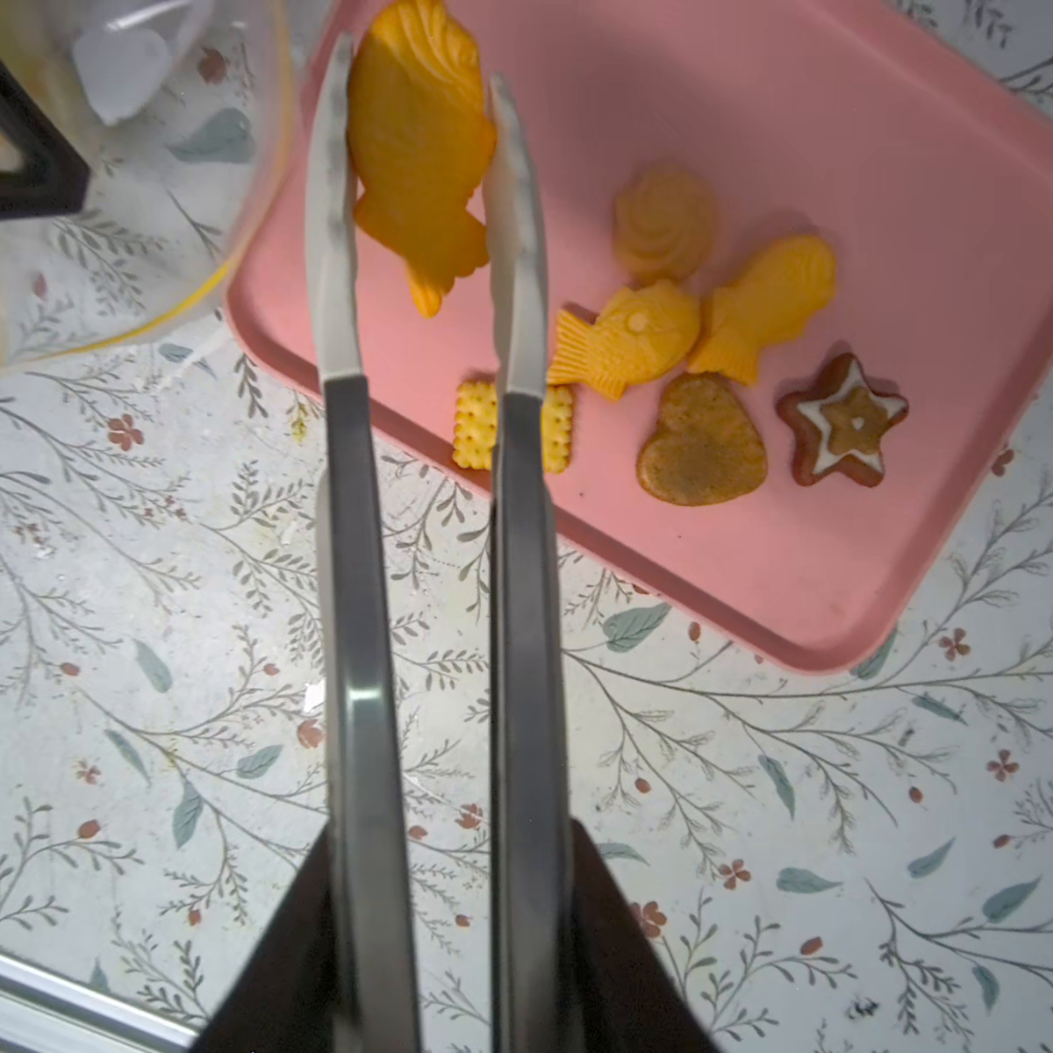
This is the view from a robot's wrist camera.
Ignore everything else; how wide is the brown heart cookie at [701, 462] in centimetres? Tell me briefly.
Approximately 5 cm.
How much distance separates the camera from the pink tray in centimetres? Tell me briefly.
Around 23 cm.
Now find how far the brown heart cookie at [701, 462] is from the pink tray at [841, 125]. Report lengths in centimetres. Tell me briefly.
~13 cm
